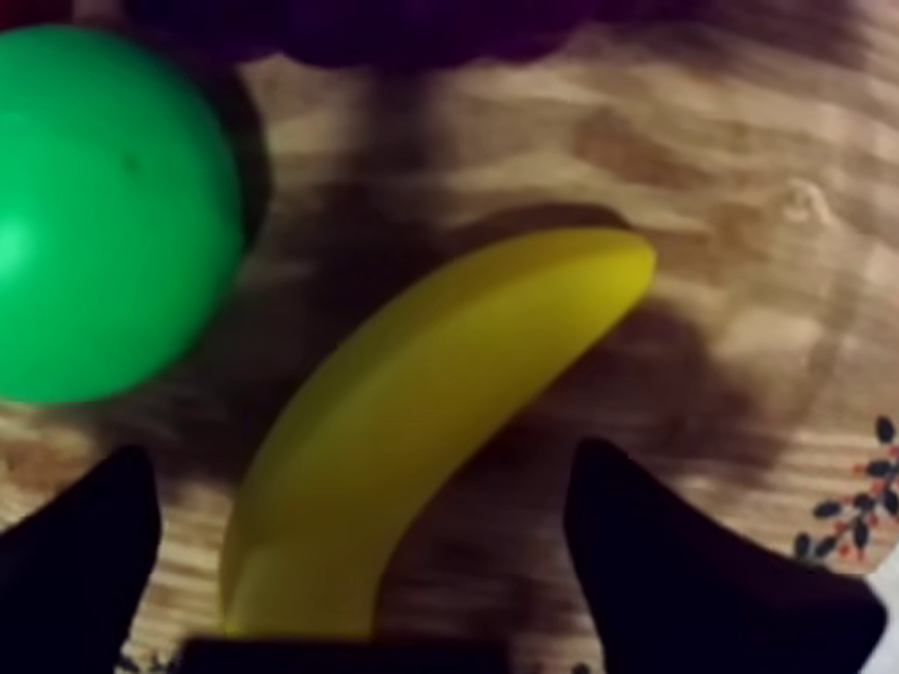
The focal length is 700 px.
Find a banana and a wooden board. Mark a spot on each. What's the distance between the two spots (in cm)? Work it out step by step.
Banana: pixel (472, 339), depth ≈ 10.8 cm
Wooden board: pixel (749, 135), depth ≈ 11.8 cm
Gap in the image plane ≈ 6.9 cm
Depth gap = 11.8 − 10.8 = 1.0 cm
Straight-line distance = √(gap in the image plane² + depth gap²) = √(6.9² + 1.0²) = 7.0 cm
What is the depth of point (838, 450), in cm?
13.2
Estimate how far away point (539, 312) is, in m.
0.109
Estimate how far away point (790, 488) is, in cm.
13.6
